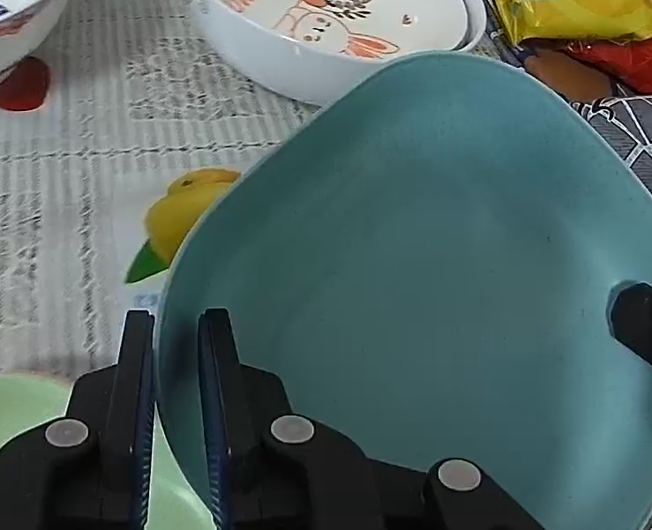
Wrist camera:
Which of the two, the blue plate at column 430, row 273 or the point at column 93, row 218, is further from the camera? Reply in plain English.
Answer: Between the blue plate at column 430, row 273 and the point at column 93, row 218, the object deeper in the scene is the point at column 93, row 218.
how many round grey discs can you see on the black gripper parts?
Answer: there are three grey discs.
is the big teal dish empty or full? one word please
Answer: empty
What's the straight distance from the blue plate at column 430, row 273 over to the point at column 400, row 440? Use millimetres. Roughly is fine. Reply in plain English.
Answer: Taking depth into account, the blue plate at column 430, row 273 and the point at column 400, row 440 are 46 mm apart.
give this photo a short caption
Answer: black gripper at the edge of a teal dish
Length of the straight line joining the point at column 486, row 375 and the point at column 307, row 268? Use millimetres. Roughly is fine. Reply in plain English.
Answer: The segment joining the point at column 486, row 375 and the point at column 307, row 268 has a length of 62 mm.
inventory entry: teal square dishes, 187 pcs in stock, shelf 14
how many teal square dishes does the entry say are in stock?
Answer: 187 pcs
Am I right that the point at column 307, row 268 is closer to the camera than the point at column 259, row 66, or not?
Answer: yep
